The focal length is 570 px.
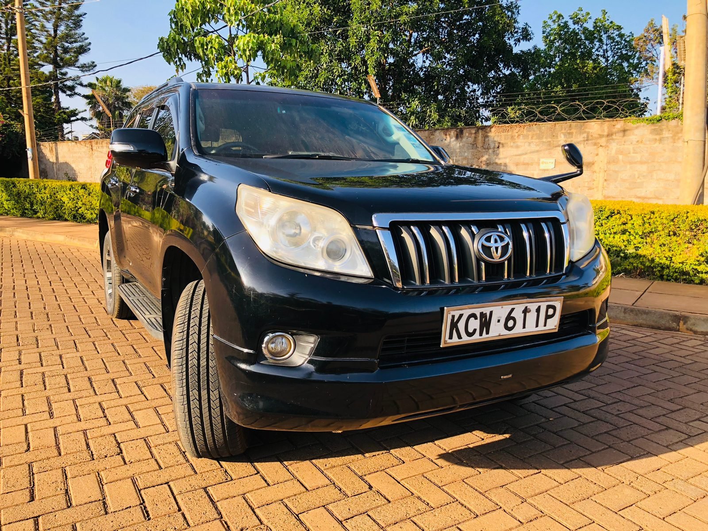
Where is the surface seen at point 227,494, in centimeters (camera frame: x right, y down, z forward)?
(-52, 94, 236)

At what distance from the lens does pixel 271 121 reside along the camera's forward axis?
3.29m

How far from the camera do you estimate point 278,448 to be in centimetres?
277

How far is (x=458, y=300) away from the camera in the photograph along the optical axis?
2148 mm

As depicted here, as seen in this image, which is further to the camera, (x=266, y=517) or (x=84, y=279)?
(x=84, y=279)

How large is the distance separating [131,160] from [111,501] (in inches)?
67.1

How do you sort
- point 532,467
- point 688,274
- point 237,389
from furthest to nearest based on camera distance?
point 688,274 > point 532,467 > point 237,389

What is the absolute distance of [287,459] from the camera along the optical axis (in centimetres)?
267

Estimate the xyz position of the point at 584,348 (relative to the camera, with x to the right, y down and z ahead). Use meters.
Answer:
(1.01, 0.36, 2.49)

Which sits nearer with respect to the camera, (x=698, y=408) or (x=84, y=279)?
(x=698, y=408)

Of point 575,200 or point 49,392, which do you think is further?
point 49,392

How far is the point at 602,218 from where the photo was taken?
723 cm

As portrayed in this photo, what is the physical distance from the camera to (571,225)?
267 centimetres

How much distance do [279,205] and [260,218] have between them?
0.09 meters

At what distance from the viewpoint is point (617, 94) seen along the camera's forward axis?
12969 millimetres

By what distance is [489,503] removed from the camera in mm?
2328

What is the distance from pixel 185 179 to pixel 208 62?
10.9 m

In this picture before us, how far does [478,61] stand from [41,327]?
19.9 metres

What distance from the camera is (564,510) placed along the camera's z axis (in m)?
2.28

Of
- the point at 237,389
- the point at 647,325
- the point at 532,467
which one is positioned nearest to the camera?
the point at 237,389

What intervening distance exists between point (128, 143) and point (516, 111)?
1243 cm

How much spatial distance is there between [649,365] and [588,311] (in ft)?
6.68

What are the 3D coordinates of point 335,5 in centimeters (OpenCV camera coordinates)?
(-70, -960, 2114)
